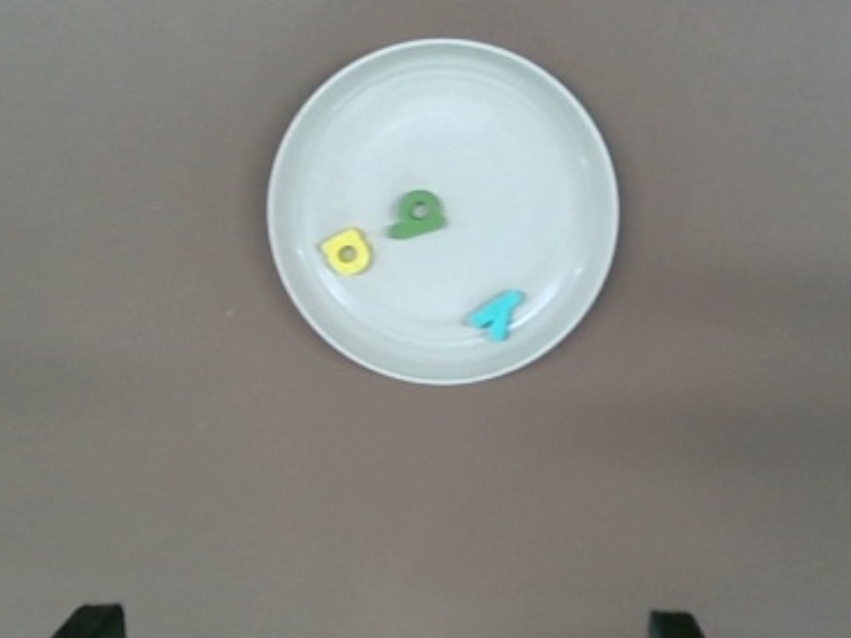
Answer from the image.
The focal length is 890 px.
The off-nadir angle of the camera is 16°.
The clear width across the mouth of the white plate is 18.8 cm.
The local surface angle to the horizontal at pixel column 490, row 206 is 2°.
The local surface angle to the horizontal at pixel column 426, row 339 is 19°.
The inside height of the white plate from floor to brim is 1.7 cm.
